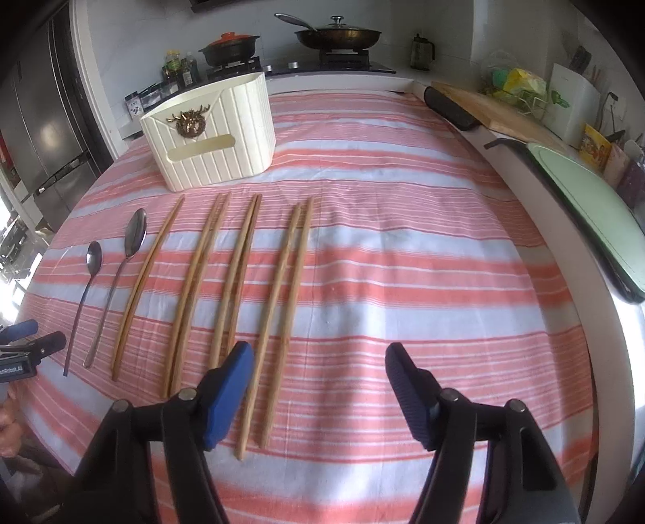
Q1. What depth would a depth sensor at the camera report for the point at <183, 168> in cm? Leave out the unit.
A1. 26.5

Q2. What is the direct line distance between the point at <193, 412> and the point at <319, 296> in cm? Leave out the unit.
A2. 13.3

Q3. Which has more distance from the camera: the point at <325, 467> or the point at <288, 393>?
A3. point at <288, 393>

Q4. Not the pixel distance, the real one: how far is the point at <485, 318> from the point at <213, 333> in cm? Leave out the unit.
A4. 21.4

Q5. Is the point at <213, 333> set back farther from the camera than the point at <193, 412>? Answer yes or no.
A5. yes

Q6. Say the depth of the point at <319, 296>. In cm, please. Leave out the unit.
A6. 18.6

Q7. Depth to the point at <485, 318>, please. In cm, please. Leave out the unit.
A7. 16.2

